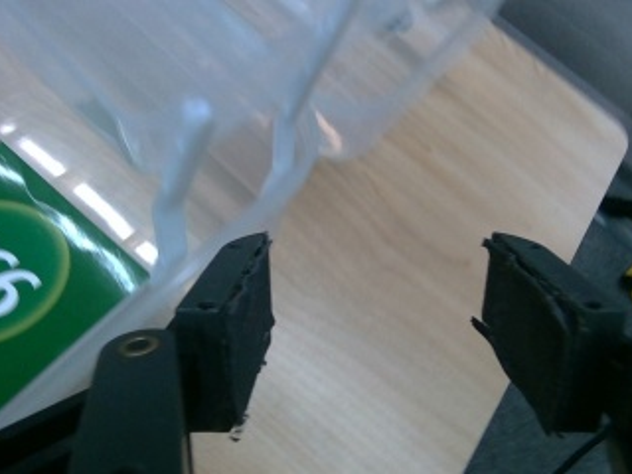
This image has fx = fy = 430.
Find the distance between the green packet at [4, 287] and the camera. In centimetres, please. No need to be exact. 16
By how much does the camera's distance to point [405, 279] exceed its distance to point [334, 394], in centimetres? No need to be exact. 4
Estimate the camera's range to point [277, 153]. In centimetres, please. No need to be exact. 30
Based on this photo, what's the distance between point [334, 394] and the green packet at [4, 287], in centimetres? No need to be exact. 16
